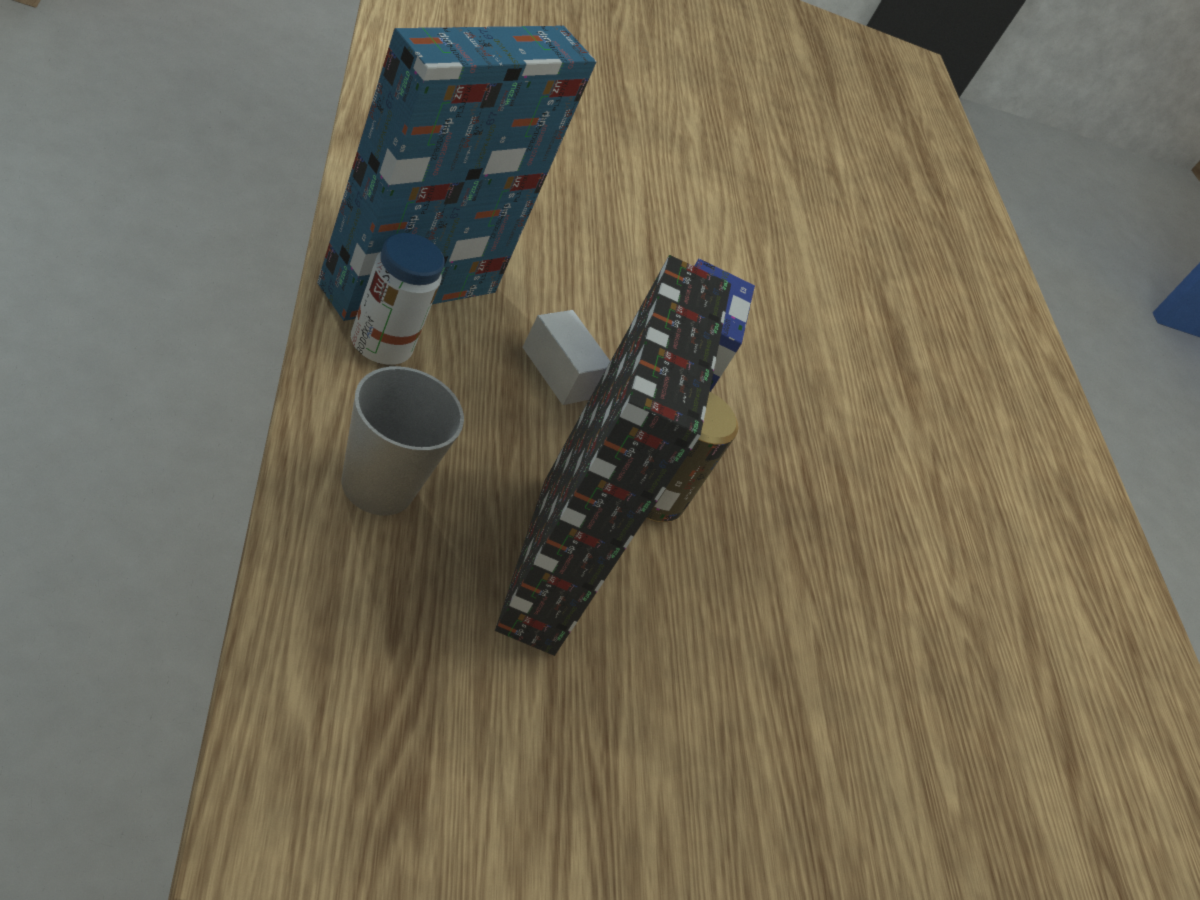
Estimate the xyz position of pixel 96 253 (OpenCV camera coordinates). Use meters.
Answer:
(-0.845, -0.330, 2.074)

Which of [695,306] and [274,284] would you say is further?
[274,284]

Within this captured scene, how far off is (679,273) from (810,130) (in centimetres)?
97.4

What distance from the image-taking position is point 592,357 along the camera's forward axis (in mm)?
1207

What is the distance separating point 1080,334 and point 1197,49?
1.384 metres

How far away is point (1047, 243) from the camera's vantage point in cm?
350.4

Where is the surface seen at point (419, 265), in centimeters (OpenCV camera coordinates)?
(-15.8, -16.2, 108.5)

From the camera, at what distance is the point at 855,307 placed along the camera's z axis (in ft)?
5.068

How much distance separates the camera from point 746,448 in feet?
4.205

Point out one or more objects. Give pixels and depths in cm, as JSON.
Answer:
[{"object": "box", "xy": [566, 355], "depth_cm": 119.5}]

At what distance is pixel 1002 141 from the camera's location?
12.662 feet

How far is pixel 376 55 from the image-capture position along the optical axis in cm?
150.2

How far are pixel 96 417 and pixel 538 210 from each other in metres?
0.842

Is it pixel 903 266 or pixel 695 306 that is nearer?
pixel 695 306

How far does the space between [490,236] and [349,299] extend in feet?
0.503

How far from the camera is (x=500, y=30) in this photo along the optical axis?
3.509 feet

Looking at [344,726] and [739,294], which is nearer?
[344,726]

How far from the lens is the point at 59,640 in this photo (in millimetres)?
1602
